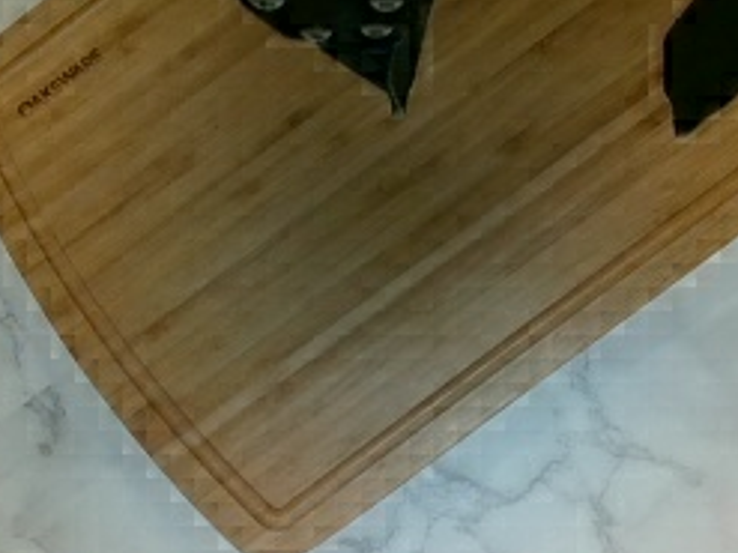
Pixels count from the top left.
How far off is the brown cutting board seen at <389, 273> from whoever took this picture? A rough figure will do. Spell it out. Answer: forty-three centimetres
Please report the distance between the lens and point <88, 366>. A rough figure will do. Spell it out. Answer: forty-three centimetres
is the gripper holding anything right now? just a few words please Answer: no, nothing
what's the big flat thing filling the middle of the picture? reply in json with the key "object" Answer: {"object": "wooden cutting board"}
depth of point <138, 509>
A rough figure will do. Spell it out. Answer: forty-four centimetres
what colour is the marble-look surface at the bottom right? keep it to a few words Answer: white with grey veins
